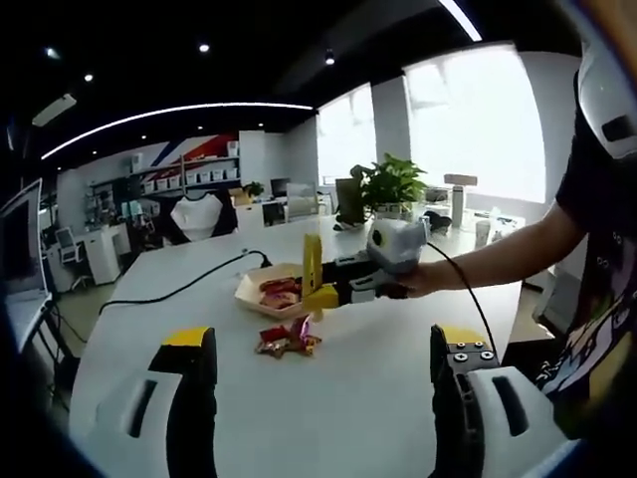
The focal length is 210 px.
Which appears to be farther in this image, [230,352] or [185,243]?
[185,243]

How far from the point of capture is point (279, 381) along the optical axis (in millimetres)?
218

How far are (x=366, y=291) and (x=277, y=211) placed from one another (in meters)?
2.776

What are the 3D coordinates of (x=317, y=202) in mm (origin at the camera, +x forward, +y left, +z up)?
(3035, 106, 502)

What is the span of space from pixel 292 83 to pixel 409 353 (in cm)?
395.9

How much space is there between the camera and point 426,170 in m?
2.306

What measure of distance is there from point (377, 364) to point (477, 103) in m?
2.599

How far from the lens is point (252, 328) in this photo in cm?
32.8

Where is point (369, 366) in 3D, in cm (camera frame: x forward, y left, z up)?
(23.7, -6.1, -17.4)

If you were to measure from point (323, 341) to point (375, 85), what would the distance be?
335.1 cm

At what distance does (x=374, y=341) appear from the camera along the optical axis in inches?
11.31

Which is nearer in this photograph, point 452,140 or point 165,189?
point 452,140

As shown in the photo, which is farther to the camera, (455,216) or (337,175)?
(337,175)

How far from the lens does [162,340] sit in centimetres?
26.0

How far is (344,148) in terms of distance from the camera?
3.480 metres

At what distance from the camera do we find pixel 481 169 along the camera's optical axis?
67.56 inches

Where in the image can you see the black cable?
(180,288)

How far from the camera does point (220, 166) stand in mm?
4343

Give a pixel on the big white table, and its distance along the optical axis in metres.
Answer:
(359,397), 0.190 metres
